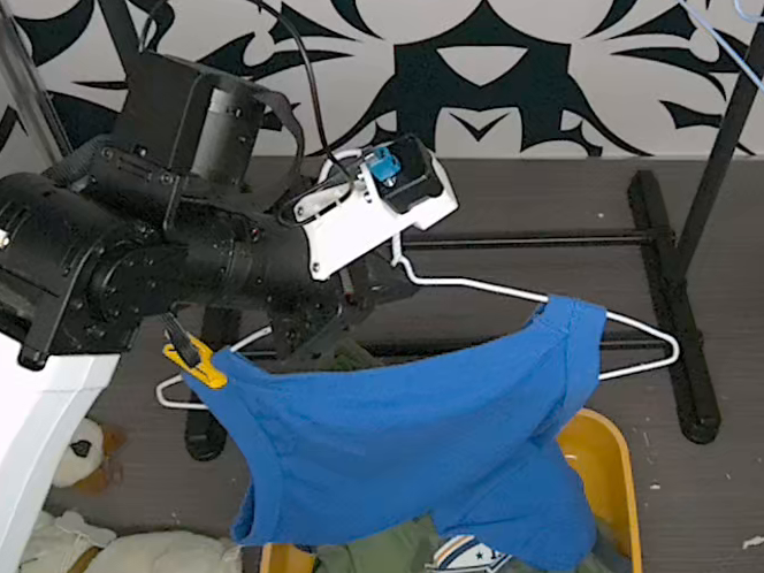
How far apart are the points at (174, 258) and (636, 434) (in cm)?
68.8
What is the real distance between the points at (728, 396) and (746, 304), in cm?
12.1
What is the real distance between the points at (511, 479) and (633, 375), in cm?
21.0
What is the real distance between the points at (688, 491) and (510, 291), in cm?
47.7
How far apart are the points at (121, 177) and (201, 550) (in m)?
0.485
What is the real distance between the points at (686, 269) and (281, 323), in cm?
64.3
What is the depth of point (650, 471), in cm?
94.8
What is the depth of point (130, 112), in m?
0.423
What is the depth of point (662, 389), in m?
1.018
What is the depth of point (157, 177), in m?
0.418
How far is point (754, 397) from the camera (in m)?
0.994
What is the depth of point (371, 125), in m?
1.227
